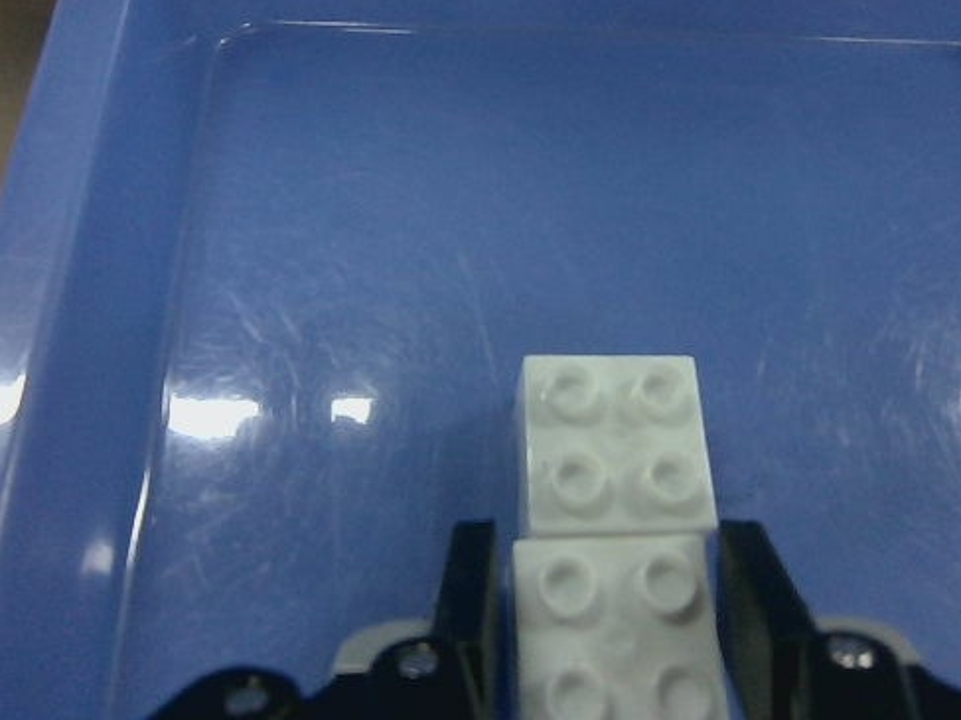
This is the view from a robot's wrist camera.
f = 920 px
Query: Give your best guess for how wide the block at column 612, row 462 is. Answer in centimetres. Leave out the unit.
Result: 3.2
